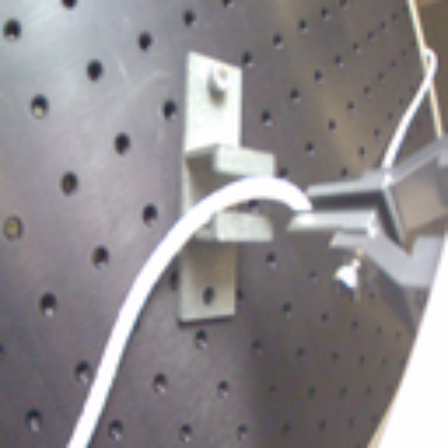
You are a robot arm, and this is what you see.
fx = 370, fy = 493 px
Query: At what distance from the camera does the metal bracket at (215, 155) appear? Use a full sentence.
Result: The estimated depth of the metal bracket at (215, 155) from the camera is 135 mm.
